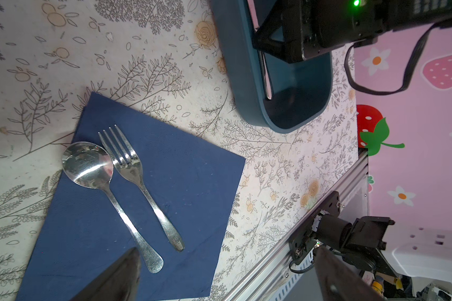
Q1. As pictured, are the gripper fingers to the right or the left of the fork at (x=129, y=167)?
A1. right

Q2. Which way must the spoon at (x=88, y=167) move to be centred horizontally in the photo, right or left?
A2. right

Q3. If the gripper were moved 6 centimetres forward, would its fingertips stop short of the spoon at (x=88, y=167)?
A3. yes

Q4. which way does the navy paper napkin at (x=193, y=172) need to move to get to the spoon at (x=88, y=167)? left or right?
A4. left

